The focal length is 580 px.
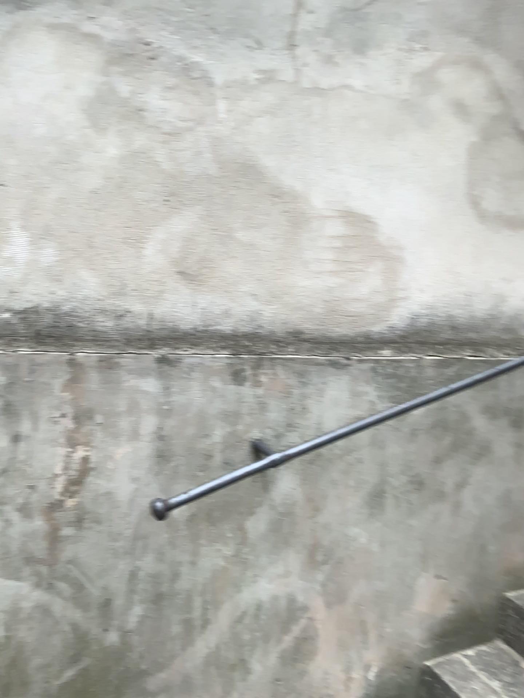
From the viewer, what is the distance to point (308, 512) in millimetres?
1676

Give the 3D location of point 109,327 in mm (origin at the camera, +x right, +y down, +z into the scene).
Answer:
(-387, -36, 1478)

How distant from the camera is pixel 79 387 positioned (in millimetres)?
1438

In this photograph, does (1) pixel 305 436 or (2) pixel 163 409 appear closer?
(2) pixel 163 409

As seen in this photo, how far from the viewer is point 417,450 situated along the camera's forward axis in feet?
5.88

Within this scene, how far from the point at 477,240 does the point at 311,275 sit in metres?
0.63

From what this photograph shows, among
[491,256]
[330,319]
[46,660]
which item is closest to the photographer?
[46,660]

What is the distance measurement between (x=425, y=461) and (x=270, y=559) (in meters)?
0.57

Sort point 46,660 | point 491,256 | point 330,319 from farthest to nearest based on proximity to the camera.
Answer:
point 491,256 → point 330,319 → point 46,660

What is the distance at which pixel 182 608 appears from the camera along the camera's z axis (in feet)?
5.09

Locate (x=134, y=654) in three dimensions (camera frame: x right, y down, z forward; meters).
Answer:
(-0.33, 0.82, 1.51)

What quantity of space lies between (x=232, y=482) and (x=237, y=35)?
1230 mm

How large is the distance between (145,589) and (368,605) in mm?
691

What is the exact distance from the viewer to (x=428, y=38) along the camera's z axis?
182cm

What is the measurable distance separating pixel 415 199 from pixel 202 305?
0.78 meters

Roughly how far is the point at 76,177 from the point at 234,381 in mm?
666

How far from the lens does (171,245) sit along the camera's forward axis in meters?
1.55

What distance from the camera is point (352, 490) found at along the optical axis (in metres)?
1.72

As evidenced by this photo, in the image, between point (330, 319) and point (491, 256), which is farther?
point (491, 256)

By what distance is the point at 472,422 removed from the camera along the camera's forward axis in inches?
73.2

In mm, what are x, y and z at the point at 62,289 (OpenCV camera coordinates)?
(-493, -130, 1441)

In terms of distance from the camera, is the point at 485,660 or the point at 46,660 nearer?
the point at 46,660

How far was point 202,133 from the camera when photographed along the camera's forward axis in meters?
1.57
